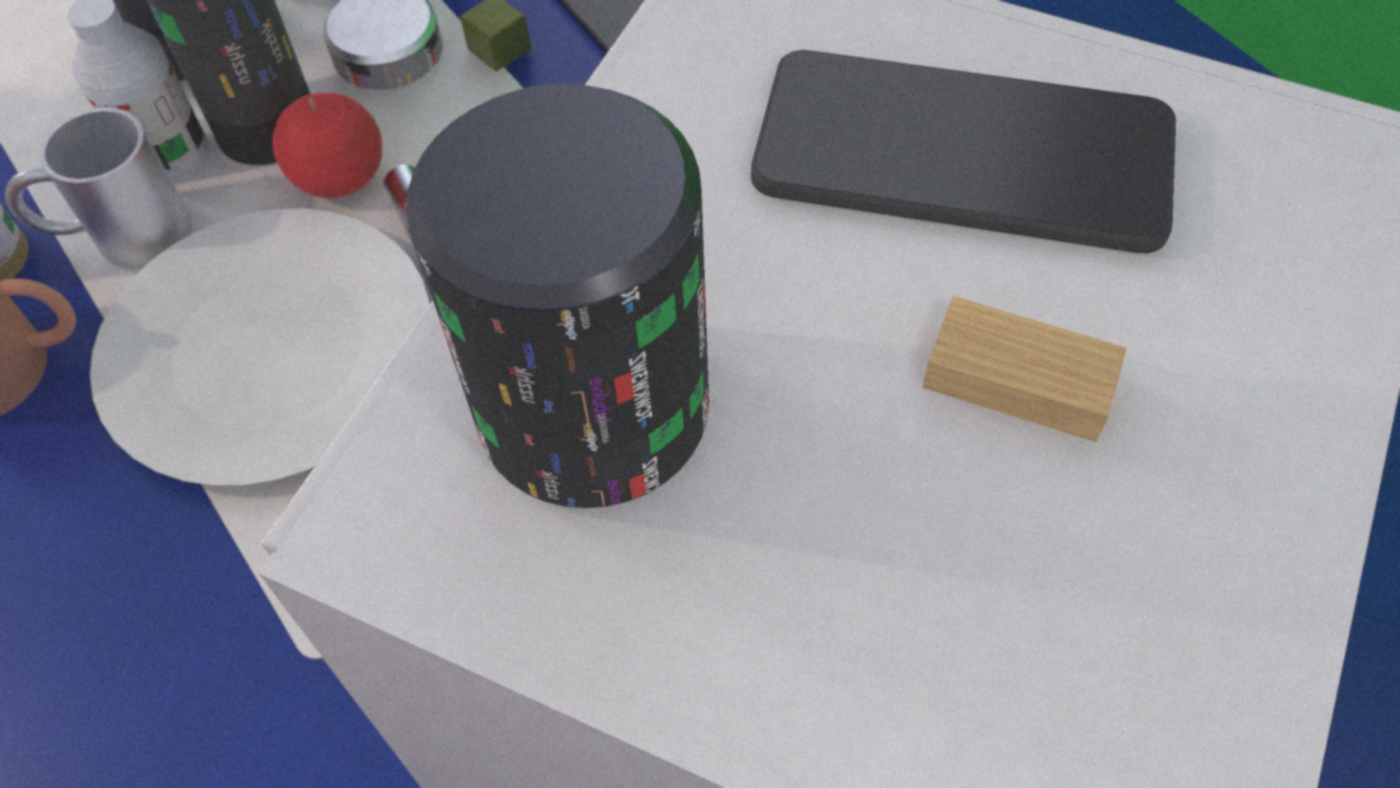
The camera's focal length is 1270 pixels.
What is the distance between the camera and pixel (337, 64)? In cm, please. Leave out the unit. Answer: 95.5
Distance, the plate at (252, 344) to the mug at (113, 201)? In cm, please. Leave out the unit. Answer: 12.6
Could you estimate how far pixel (255, 270) is from the camera? In cm, please. Leave out the unit. Answer: 86.9
37 cm: is the plate at (252, 344) farther than that from the camera? Return a boolean. Answer: true
Length of the straight line joining the bottle at (136, 84) and the block at (496, 33)? In cm, please. Leave out the unit. Answer: 25.3
